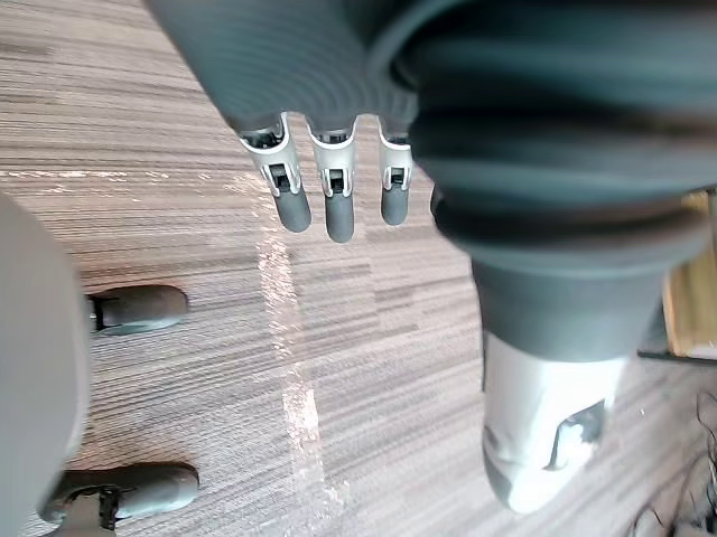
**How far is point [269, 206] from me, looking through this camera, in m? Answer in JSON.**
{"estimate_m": 0.563}

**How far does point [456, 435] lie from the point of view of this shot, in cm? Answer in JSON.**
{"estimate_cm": 74.7}

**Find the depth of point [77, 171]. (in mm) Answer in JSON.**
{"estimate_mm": 445}

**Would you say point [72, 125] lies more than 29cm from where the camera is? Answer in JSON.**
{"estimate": true}

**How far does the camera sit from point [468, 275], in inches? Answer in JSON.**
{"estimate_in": 30.8}

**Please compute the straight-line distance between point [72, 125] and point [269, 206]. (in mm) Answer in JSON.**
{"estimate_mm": 268}

